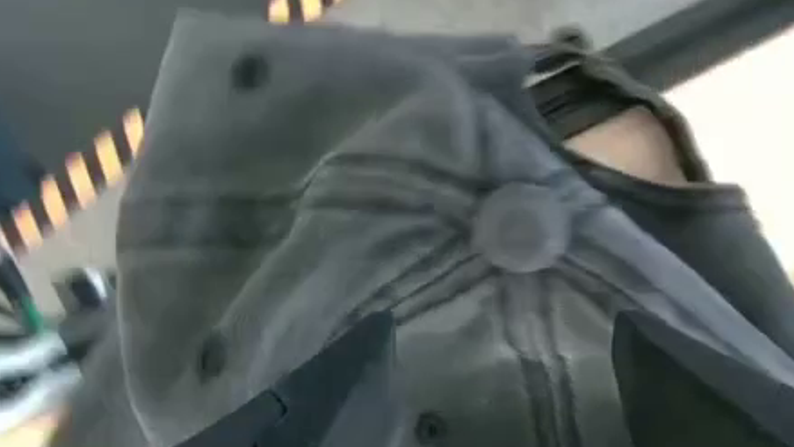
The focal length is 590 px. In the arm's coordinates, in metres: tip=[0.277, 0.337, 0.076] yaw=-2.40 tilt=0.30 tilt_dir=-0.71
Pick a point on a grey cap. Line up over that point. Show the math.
Grey cap: pixel (500, 156)
Where the gripper would land: (515, 332)
Offset right in the picture ≈ -0.004 m
Offset up in the picture ≈ 0.037 m
Picture right, in the arm's axes = (cos(yaw), sin(yaw)) = (cos(-2.40), sin(-2.40)) = (-0.737, -0.675)
Picture up, in the arm's axes = (-sin(yaw), cos(yaw)) = (0.675, -0.737)
Move = offset right × picture right + offset up × picture up = -0.004 × (-0.737, -0.675) + 0.037 × (0.675, -0.737) = (0.028, -0.025) m
New position = tip + move = (0.277, 0.337) + (0.028, -0.025) = (0.305, 0.312) m
Distance to move = √(0.028² + (-0.025)²) = 0.038 m
Already lined up (within 0.02 m)? 0.038 ≥ 0.02, so no
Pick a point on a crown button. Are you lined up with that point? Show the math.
Crown button: pixel (519, 228)
Where the gripper would land: (515, 332)
Offset right in the picture ≈ 0.000 m
Offset up in the picture ≈ 0.021 m
Picture right, in the arm's axes = (cos(yaw), sin(yaw)) = (cos(-2.40), sin(-2.40)) = (-0.737, -0.675)
Picture up, in the arm's axes = (-sin(yaw), cos(yaw)) = (0.675, -0.737)
Move = offset right × picture right + offset up × picture up = 0.000 × (-0.737, -0.675) + 0.021 × (0.675, -0.737) = (0.014, -0.015) m
New position = tip + move = (0.277, 0.337) + (0.014, -0.015) = (0.291, 0.322) m
Distance to move = √(0.014² + (-0.015)²) = 0.021 m
Lined up (within 0.02 m)? 0.021 ≥ 0.02, so no
